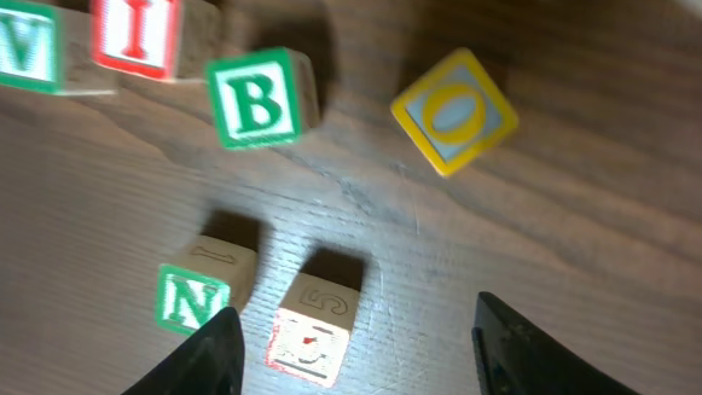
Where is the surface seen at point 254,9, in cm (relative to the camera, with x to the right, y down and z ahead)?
(-3.8, -7.3, 15.0)

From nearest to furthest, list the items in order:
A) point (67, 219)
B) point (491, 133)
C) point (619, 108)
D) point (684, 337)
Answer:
point (491, 133), point (619, 108), point (684, 337), point (67, 219)

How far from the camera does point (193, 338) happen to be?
3.00 inches

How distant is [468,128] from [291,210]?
0.084 metres

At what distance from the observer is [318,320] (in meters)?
0.149

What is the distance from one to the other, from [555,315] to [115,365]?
222 millimetres

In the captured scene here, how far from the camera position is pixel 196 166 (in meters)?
0.171

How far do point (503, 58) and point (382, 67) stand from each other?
0.045 meters

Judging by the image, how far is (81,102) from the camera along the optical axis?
17.0 centimetres

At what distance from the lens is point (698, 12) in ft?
0.432

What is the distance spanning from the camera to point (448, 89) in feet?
0.397

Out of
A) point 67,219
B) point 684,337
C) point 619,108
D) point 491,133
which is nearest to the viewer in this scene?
point 491,133

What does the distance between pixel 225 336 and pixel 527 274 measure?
13.1cm

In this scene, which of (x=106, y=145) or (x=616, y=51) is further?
(x=106, y=145)

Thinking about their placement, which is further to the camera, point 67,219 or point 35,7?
point 67,219

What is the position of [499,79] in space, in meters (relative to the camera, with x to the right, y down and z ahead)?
(0.056, -0.044, 0.146)

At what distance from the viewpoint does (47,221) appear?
0.190m

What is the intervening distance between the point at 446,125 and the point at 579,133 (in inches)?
2.39

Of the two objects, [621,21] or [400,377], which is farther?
[400,377]

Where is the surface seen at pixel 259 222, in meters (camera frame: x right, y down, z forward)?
(-0.041, 0.011, 0.175)

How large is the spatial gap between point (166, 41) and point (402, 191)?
0.103 m

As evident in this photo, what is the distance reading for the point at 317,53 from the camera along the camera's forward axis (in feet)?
0.497

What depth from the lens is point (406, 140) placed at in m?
0.157
